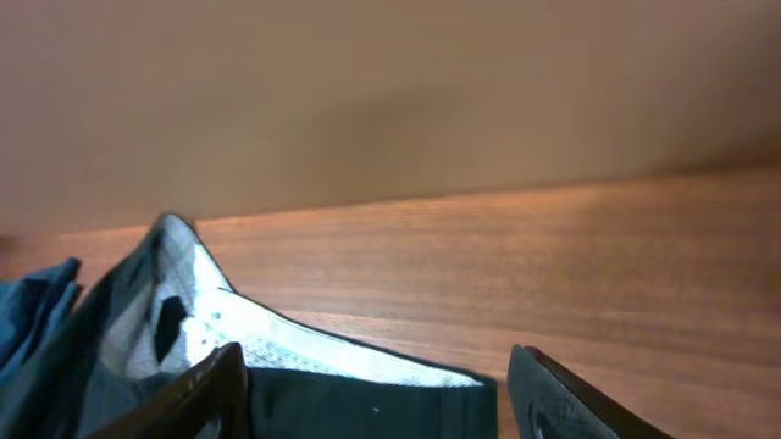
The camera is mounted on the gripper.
Compared with the jaws, the fabric at (334,388) is off to the left.
Depth-wise, along the approach, the fabric at (334,388) lies in front of the fingers by 11.6 cm.
